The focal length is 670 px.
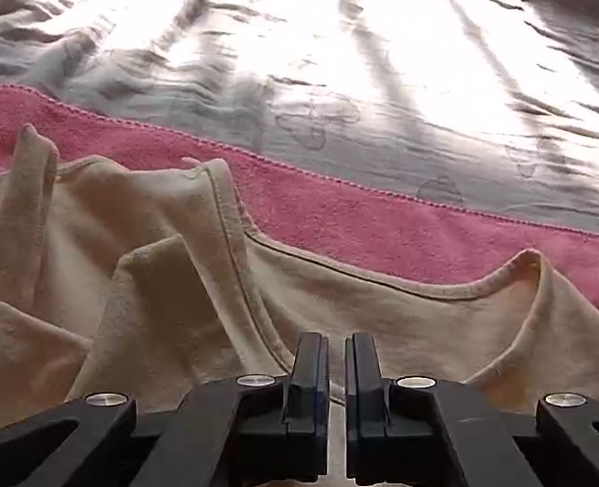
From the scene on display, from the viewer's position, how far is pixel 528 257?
32.5 centimetres

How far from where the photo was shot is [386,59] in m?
0.442

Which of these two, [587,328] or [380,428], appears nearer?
[380,428]

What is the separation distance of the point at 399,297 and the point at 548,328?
7.4 cm

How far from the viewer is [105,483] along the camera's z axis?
0.259 feet

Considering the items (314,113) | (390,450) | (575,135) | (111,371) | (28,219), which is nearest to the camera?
(390,450)

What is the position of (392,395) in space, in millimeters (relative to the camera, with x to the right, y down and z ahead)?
(14, 23, 102)

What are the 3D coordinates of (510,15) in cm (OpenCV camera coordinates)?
(18.8, -20.3, 56.8)

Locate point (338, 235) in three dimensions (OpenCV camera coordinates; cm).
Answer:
(1.8, -0.4, 32.0)

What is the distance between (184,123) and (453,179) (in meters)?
0.156

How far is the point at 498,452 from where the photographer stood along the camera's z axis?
7.7cm

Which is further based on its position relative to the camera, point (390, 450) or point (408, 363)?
point (408, 363)

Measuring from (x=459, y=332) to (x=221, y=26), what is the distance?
0.230 metres

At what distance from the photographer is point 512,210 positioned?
39.1cm

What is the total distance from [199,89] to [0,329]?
0.608ft

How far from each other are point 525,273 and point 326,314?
0.357ft

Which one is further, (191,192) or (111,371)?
(191,192)

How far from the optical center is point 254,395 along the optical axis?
99mm

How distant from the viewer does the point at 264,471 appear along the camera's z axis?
94mm

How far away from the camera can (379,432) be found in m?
0.095

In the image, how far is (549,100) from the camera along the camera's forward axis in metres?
0.494

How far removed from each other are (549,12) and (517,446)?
63.2 cm

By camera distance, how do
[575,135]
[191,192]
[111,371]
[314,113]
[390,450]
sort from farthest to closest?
[575,135] > [314,113] > [191,192] > [111,371] > [390,450]
